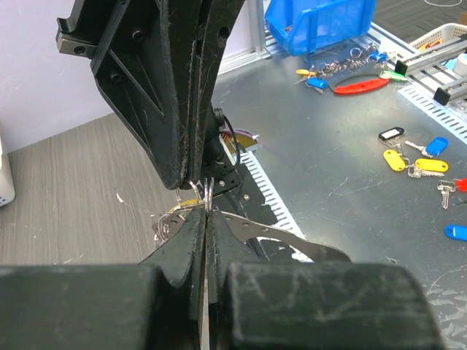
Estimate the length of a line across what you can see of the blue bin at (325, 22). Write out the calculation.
Actual size ≈ 25.0 cm
Edge pixels: (268, 28), (368, 28)
Apparent size = 368 - 268 = 100 px
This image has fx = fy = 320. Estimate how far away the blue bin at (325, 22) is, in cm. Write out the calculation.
Depth = focal length · actual size / apparent size = 320 · 25.0 / 100 = 80.0 cm
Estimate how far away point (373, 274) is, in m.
0.034
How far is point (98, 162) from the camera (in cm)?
71.0
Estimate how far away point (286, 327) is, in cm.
3.1
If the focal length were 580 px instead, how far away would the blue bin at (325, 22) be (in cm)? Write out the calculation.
Depth = focal length · actual size / apparent size = 580 · 25.0 / 100 = 145.0 cm
